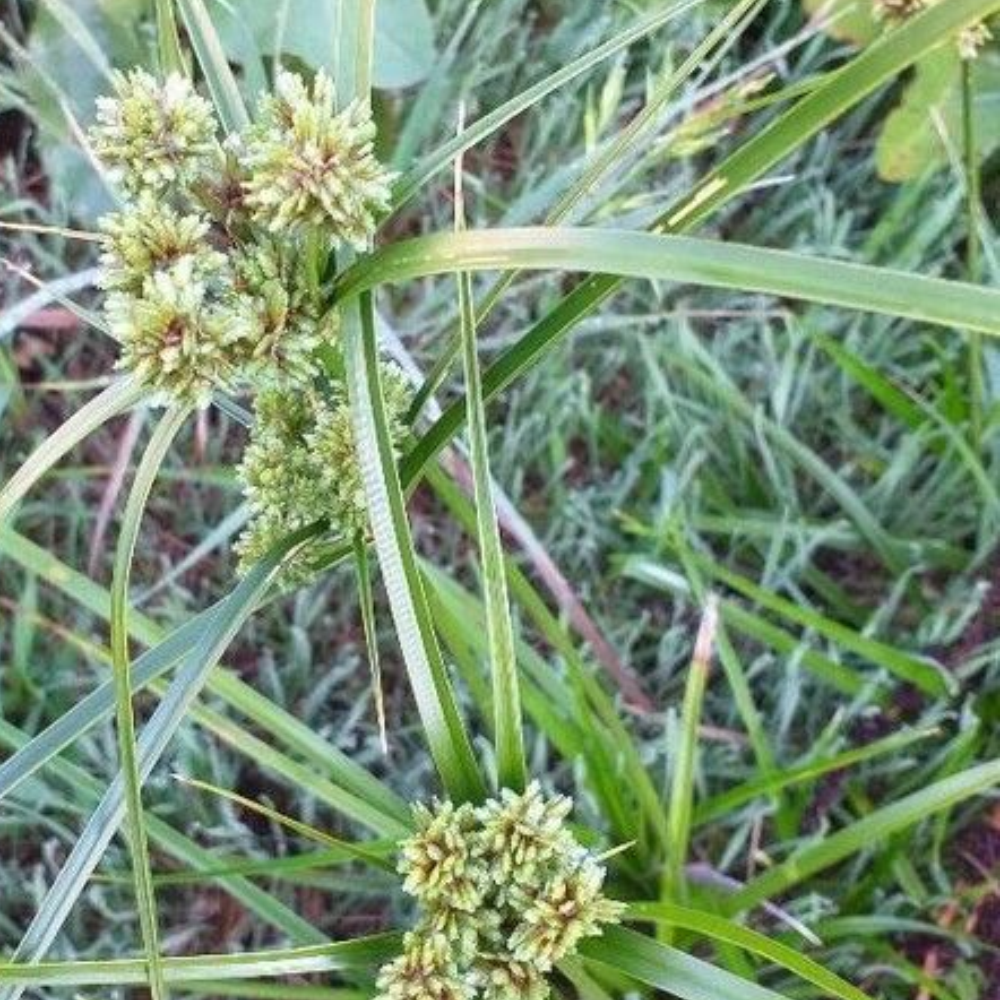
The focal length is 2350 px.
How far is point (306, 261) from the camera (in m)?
0.30
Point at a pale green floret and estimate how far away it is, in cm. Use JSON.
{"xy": [489, 912], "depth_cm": 30.5}
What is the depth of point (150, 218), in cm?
29.9
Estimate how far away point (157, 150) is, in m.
0.30
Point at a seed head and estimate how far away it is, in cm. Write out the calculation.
Pixel: (308, 462)
Edge pixels: (247, 564), (385, 367)
Size in pixels = sqrt((385 - 247)^2 + (564 - 367)^2) = 241 px
True size ≈ 3.4 cm
Depth = focal length * true size / size in pixels = 2350 * 3.4 / 241 = 33.2 cm
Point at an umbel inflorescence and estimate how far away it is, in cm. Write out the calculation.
Pixel: (245, 277)
Edge pixels: (182, 78), (304, 526)
Size in pixels = sqrt((304 - 182)^2 + (526 - 78)^2) = 464 px
True size ≈ 6.0 cm
Depth = focal length * true size / size in pixels = 2350 * 6.0 / 464 = 30.4 cm
